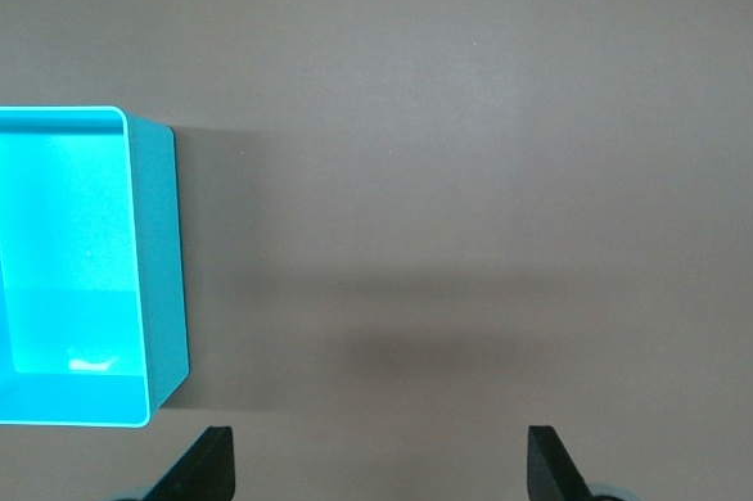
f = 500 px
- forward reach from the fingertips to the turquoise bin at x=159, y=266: 37 cm
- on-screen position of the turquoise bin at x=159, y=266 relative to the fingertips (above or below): above
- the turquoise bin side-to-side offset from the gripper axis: left: 26 cm
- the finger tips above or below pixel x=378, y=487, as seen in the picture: above
